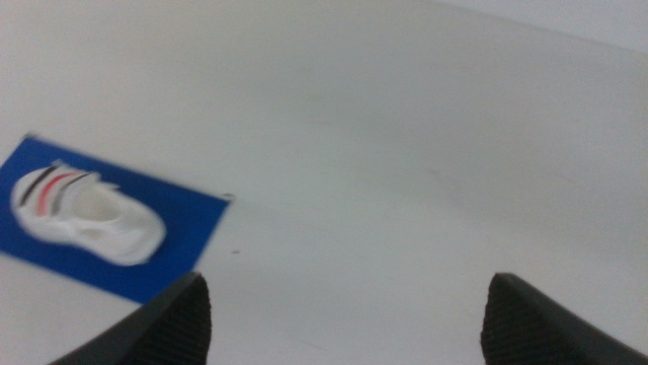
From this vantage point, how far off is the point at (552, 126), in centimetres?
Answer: 44.0
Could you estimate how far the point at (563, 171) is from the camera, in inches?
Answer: 16.3
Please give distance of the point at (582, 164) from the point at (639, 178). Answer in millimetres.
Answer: 49
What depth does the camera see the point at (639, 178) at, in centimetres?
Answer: 41.0
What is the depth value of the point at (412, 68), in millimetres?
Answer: 479
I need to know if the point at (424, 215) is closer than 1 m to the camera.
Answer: yep
